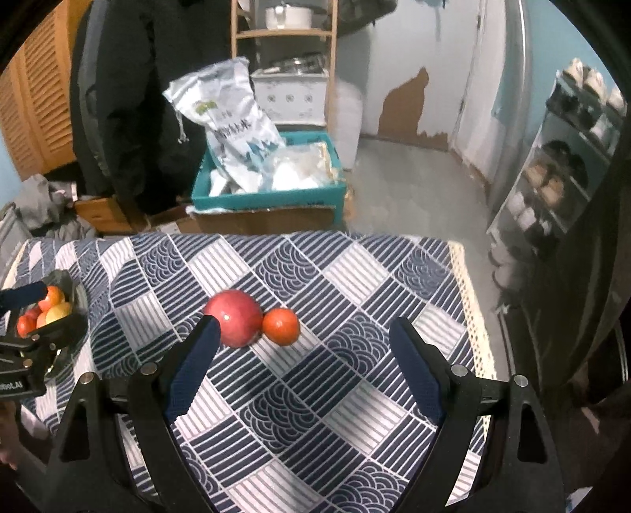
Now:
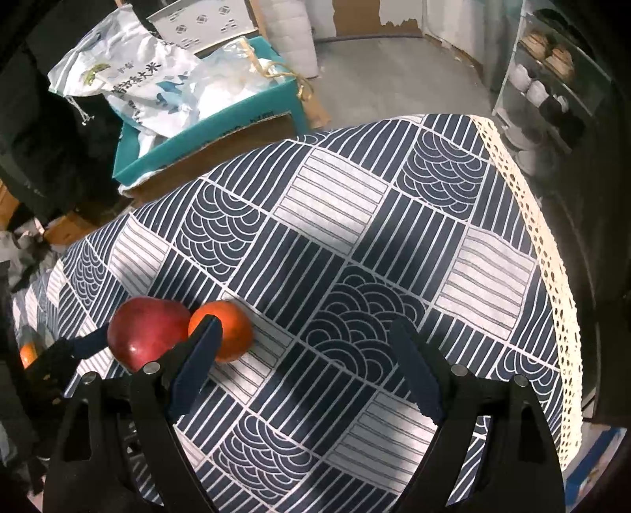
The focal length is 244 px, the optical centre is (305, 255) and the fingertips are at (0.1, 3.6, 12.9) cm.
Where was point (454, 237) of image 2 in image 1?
[418, 308]
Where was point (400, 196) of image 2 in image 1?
[394, 281]
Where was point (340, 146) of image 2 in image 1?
[368, 246]
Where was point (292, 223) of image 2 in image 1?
[332, 280]
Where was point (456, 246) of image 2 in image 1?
[418, 313]
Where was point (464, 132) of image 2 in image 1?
[441, 251]
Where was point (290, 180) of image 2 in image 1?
[337, 257]
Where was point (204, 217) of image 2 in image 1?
[280, 261]
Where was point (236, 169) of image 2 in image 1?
[307, 240]
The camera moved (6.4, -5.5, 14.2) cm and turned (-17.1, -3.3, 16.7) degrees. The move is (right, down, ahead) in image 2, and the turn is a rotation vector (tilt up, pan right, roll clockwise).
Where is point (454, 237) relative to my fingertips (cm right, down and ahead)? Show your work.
In image 1: (418, 308)
Lens distortion: too large to triangulate
Depth by eye ≈ 16.6 cm
Right of the camera ≈ 11.8 cm
Down from the camera ≈ -1.4 cm
Offset = (right, down, depth) − fingertips = (11.8, -1.4, 16.6) − (0.1, 3.6, 12.9) = (11.7, -5.0, 3.7) cm
Between the fingers? no
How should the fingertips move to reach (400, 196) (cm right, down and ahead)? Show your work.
In image 1: (394, 281)
Lens distortion: too large to triangulate
Depth by eye ≈ 18.7 cm
Right of the camera ≈ 7.9 cm
Down from the camera ≈ -4.9 cm
Offset = (right, down, depth) − fingertips = (7.9, -4.9, 18.7) − (0.1, 3.6, 12.9) = (7.8, -8.5, 5.8) cm
Between the fingers? no
